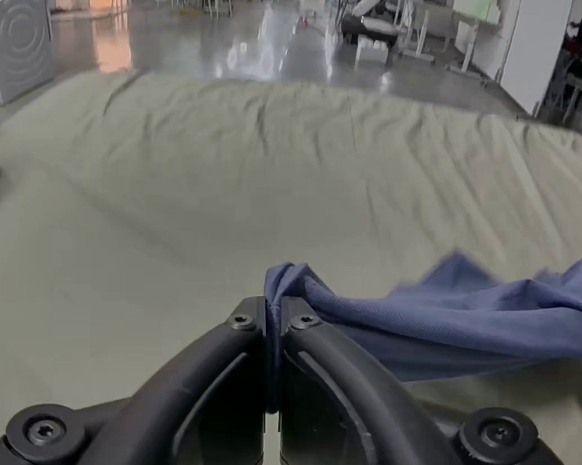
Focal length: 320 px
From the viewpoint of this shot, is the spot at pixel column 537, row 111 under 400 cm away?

Yep

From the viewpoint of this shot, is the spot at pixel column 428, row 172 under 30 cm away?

Nope

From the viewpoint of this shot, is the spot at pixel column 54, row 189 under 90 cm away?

Yep

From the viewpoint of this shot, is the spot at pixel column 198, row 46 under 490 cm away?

Yep

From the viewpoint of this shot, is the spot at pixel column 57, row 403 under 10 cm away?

Nope

